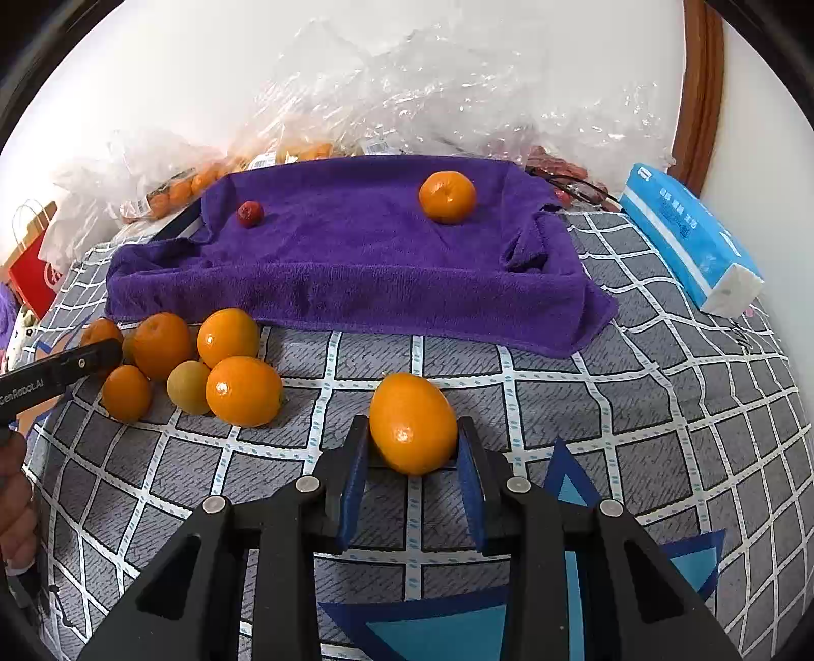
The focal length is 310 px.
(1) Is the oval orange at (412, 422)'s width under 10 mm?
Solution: No
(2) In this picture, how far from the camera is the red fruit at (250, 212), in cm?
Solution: Approx. 23.4 cm
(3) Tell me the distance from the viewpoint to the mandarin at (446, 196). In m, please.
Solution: Approx. 0.207 m
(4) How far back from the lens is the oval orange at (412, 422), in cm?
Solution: Approx. 10.2 cm
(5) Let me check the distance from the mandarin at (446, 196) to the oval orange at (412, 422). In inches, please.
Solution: Approx. 6.8 in
